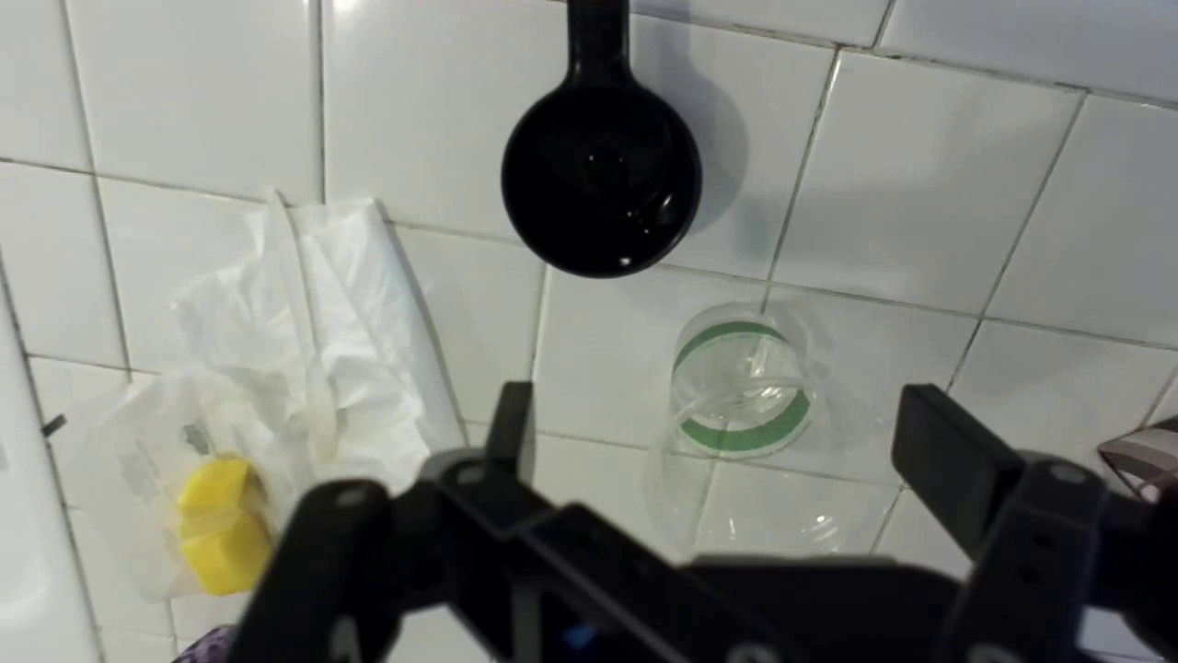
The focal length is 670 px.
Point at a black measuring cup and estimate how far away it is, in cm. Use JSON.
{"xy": [602, 183], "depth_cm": 31.6}
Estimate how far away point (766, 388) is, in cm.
36.1
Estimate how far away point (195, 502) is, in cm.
37.6
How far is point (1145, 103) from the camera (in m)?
0.297
